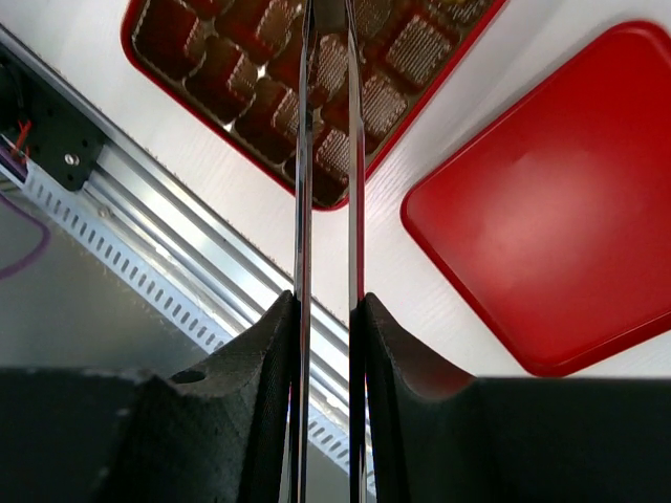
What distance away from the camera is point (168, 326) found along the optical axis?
16.36 inches

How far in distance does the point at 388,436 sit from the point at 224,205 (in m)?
0.303

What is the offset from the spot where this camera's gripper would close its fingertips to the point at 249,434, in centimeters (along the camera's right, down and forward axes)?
(-1.1, 1.1, -8.5)

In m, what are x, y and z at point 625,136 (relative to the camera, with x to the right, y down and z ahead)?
(0.177, -0.070, 0.249)

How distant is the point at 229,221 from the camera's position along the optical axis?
0.353m

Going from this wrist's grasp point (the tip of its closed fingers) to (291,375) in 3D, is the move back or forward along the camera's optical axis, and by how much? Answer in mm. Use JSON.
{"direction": "back", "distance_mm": 33}

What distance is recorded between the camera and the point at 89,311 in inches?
17.41

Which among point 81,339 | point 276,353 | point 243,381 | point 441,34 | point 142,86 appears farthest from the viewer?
point 81,339

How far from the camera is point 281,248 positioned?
348 mm

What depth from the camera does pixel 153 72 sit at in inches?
10.51

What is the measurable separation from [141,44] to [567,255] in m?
0.322

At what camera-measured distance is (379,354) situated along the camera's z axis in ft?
0.311

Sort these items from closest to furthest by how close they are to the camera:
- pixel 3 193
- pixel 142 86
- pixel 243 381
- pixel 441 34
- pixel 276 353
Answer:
pixel 243 381
pixel 276 353
pixel 441 34
pixel 142 86
pixel 3 193

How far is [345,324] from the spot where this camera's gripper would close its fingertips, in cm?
21.3

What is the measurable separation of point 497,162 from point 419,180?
53 millimetres

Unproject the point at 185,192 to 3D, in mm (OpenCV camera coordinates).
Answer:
(-132, -51, 356)

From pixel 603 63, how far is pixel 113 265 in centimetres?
43.4

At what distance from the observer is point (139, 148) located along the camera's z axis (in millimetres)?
353

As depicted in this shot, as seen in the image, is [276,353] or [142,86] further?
[142,86]

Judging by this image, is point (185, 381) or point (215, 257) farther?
point (215, 257)

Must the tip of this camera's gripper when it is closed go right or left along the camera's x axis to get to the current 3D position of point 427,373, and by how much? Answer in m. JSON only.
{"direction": "right", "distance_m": 0.020}

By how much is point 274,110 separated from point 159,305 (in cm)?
23.4

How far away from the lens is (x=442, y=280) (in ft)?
1.039

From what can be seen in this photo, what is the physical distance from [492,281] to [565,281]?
1.95 inches

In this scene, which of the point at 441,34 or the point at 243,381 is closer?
the point at 243,381

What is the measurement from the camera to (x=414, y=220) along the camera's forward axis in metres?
0.305

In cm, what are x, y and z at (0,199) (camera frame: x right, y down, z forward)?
(-34.5, -5.3, 41.6)
